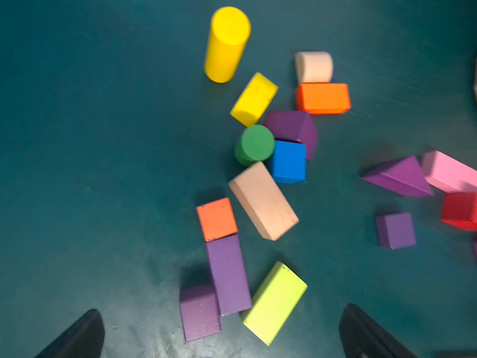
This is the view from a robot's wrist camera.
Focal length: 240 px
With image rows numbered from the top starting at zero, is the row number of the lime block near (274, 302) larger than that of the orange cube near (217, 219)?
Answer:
yes
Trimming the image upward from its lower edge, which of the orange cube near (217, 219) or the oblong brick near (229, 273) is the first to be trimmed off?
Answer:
the oblong brick
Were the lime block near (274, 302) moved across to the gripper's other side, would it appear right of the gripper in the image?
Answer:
no
